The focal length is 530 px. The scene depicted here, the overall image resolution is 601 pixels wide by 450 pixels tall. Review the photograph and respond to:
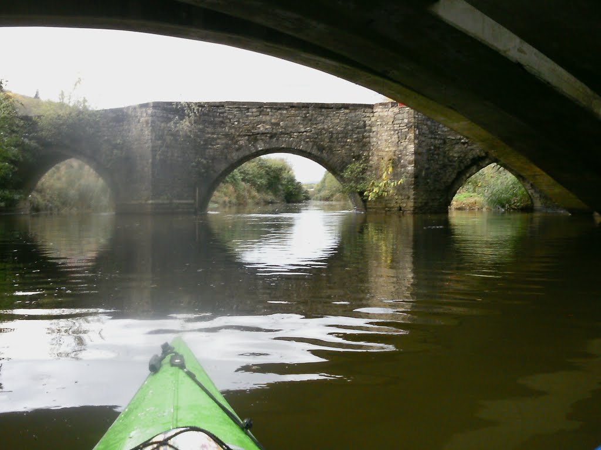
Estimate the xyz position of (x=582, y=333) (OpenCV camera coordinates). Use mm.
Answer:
(1472, 568, 2752)

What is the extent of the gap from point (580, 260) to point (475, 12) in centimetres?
281

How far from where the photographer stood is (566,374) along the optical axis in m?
2.17

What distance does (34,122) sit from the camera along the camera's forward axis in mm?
17594

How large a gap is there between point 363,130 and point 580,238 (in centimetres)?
1005

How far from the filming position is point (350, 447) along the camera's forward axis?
1.60 m

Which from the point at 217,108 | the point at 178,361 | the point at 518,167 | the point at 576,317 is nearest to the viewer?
the point at 178,361

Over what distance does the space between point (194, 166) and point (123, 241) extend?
9404 millimetres

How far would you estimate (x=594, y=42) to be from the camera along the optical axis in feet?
15.6

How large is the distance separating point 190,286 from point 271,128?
13135 mm

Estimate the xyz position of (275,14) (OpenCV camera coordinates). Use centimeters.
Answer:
(-23, -193, 483)

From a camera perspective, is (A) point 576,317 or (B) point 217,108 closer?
(A) point 576,317

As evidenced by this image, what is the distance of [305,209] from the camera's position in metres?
23.5

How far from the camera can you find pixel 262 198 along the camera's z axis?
3127 cm

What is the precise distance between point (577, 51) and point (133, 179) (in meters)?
14.3

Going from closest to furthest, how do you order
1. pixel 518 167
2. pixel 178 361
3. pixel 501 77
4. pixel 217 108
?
pixel 178 361 < pixel 501 77 < pixel 518 167 < pixel 217 108

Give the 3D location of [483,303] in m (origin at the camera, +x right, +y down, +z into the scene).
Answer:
(1.21, 0.52, 3.48)

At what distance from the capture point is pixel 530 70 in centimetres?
521

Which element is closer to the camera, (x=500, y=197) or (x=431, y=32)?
(x=431, y=32)

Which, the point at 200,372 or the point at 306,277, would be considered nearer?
the point at 200,372

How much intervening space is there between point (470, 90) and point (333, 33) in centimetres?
202

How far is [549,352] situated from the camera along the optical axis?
2453 mm

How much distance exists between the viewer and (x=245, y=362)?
7.58ft
